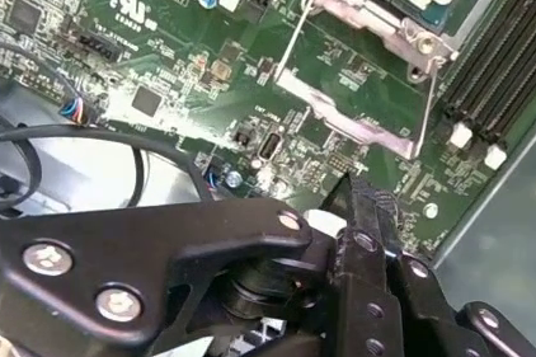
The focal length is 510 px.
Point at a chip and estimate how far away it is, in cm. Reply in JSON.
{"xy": [23, 17], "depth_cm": 21.4}
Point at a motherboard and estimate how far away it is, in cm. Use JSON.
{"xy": [299, 60], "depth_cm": 22.8}
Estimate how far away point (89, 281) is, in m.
0.072
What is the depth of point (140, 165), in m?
0.248
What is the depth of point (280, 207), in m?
0.120
